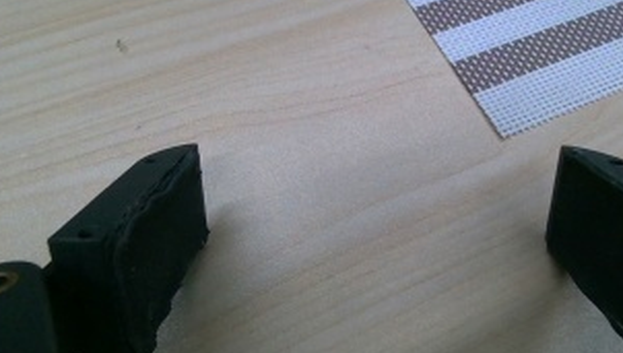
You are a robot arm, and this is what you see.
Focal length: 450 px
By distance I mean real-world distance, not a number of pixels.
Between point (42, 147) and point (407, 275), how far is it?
9.7cm

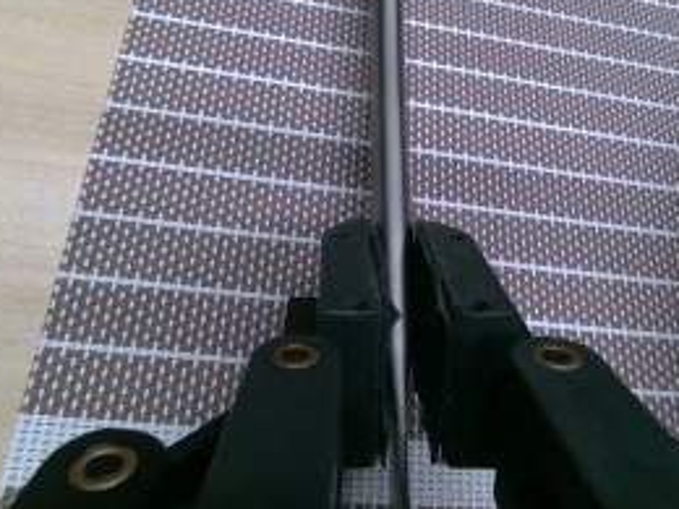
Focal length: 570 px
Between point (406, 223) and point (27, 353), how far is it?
7.0cm

